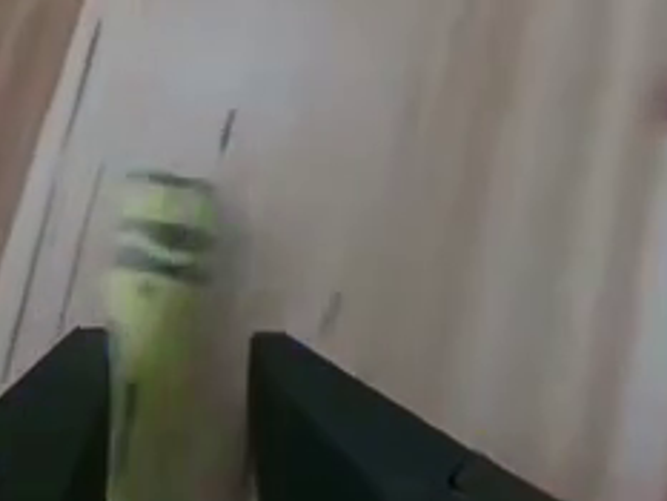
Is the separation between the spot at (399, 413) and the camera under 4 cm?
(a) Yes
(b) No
(b)
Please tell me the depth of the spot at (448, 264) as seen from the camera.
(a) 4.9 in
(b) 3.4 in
(a)
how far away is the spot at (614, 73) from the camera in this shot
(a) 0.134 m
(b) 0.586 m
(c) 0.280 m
(a)
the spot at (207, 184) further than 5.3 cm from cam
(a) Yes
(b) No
(a)
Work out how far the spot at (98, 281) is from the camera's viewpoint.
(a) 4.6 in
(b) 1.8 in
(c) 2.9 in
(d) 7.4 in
(a)
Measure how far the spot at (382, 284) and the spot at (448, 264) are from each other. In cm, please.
0.9 cm
